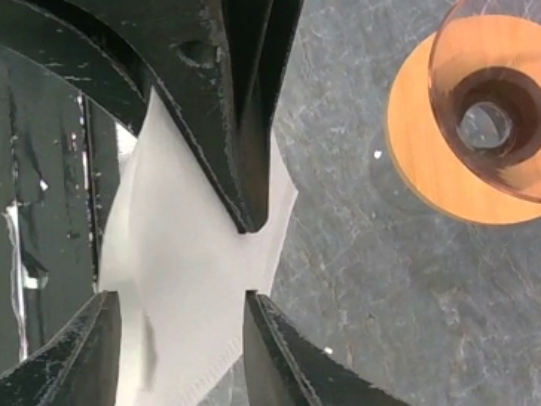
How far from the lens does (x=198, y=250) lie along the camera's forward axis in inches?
6.51

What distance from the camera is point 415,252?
1.697ft

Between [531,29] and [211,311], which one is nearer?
[211,311]

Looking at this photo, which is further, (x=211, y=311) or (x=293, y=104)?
(x=293, y=104)

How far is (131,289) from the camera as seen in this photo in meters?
0.15

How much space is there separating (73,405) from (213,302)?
3.60 inches

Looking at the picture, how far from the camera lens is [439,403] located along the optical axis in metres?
0.50

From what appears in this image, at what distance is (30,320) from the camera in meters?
0.49

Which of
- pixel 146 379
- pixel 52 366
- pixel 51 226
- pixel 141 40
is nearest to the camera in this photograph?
pixel 52 366

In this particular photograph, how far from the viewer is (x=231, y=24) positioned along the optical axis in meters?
0.15

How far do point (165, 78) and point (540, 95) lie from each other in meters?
0.31

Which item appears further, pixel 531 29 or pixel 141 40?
pixel 531 29

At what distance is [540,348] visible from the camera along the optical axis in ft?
1.68

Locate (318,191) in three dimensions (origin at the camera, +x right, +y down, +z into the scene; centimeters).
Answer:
(3.6, -0.9, 52.0)

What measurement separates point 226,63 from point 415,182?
26.2cm

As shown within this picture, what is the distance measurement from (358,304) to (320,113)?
0.506ft

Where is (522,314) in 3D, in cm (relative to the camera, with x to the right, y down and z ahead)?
(19.1, 8.6, 51.5)

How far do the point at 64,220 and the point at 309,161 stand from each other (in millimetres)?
204

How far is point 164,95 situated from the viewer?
0.14 m

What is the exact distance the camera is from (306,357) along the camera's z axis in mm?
102

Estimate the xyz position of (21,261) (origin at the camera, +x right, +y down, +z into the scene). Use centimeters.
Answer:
(-20.3, 4.7, 50.0)

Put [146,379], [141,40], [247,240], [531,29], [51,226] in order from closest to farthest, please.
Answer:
[141,40] → [146,379] → [247,240] → [531,29] → [51,226]

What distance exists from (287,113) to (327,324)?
0.562 ft
